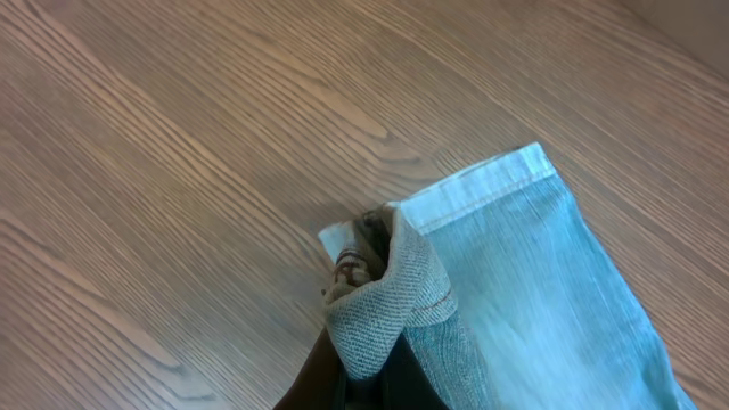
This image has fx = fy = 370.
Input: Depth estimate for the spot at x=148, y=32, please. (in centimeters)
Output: 36 cm
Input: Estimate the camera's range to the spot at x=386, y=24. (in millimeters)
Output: 368 mm
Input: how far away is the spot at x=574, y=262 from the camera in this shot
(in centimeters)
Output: 34 cm
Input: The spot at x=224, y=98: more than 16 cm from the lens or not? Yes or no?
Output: yes
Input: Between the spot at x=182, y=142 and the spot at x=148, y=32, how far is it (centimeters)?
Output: 12 cm
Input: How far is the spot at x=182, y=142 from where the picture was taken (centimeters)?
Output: 35 cm
